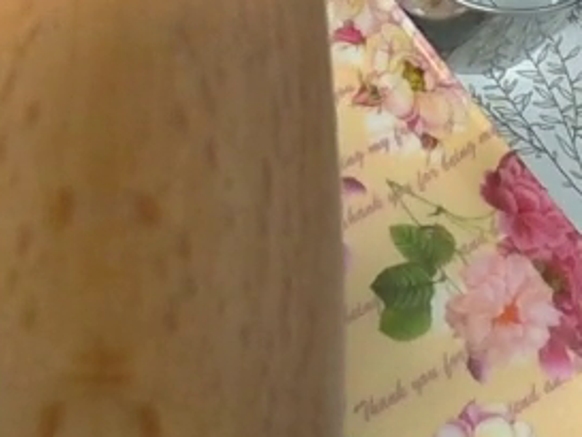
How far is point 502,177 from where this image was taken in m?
0.273

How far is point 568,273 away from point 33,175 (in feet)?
0.770

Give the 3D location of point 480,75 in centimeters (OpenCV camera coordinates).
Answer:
(5.7, -4.4, 30.2)

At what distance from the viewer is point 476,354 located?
0.268 meters

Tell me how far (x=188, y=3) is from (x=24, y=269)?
0.072 ft

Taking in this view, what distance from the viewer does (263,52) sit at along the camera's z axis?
0.065 metres

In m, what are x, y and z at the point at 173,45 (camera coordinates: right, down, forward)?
(-0.008, -0.011, 0.061)

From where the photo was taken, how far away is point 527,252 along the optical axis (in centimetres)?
27.8

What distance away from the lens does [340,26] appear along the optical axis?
29.5 centimetres

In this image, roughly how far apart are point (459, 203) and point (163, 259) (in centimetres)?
23.4

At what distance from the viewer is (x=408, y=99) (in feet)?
0.946

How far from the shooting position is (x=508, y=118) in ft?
0.978

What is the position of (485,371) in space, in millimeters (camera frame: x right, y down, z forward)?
(52, 43, 267)

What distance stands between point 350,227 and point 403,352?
0.128 ft

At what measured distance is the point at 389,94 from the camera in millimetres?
289

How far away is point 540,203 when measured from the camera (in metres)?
0.267

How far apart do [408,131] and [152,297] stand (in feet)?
0.777
